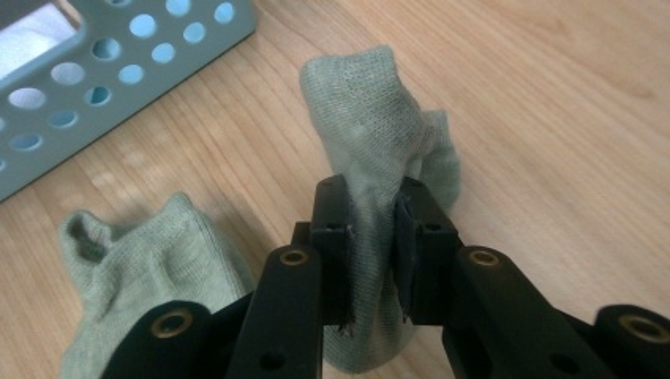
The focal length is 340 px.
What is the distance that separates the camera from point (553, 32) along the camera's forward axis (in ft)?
0.546

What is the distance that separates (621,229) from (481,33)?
0.350 ft

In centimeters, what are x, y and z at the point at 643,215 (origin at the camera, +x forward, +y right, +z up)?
(14.1, 12.8, -1.1)

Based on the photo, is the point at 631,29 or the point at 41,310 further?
the point at 631,29

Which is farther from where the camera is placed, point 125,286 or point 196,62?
point 196,62

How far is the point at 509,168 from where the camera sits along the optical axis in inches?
5.80

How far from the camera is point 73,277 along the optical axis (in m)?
0.107

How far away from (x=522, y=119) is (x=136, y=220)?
0.172m

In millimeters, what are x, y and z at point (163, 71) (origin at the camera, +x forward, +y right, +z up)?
(145, -73, 50)

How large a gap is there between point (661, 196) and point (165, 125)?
8.50 inches

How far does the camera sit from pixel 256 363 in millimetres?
47

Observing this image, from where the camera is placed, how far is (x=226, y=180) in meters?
0.146

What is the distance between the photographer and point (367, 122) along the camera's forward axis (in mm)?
79

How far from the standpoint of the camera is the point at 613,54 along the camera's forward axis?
163 mm

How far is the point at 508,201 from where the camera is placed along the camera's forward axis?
0.143 meters

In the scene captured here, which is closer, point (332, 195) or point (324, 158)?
point (332, 195)

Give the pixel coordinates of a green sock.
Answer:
(380, 142)

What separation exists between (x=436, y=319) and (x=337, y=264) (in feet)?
0.084
